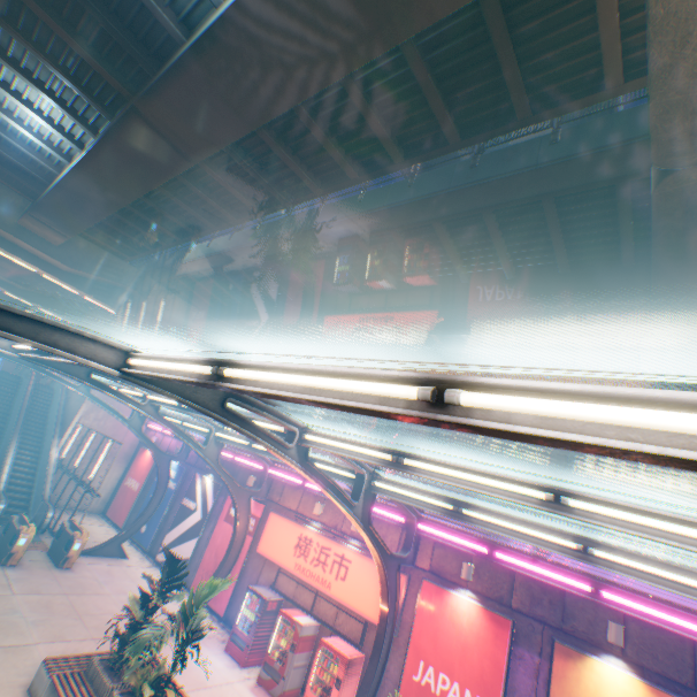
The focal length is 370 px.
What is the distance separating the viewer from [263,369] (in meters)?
3.27

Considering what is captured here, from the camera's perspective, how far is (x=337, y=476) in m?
10.1

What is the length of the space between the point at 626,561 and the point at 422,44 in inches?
424

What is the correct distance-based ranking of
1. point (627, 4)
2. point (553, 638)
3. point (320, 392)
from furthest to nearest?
point (553, 638)
point (627, 4)
point (320, 392)

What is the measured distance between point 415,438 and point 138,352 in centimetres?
3420

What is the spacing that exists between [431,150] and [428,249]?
4471 mm

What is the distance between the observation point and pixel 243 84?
8.54m

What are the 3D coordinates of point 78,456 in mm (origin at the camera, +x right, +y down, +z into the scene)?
(-16607, 6597, 23046)

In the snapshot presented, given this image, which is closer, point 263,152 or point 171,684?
point 171,684

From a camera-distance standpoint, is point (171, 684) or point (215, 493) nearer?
point (171, 684)

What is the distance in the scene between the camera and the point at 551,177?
1041 centimetres

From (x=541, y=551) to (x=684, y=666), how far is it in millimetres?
3142

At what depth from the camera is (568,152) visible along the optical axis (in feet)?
34.2

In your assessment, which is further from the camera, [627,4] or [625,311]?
[625,311]

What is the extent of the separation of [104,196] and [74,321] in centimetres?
2635

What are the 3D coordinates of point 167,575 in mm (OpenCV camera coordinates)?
(-4775, 5984, 9904)

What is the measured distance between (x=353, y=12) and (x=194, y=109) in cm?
523

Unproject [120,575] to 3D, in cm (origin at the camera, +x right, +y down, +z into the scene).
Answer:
(-977, 971, 1609)

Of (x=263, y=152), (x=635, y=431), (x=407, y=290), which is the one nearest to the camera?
(x=635, y=431)

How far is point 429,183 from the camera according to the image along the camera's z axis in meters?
13.5

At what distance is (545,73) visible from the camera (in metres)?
7.84

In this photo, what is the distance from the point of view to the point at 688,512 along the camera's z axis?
9.17 metres

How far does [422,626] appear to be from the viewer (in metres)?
10.7
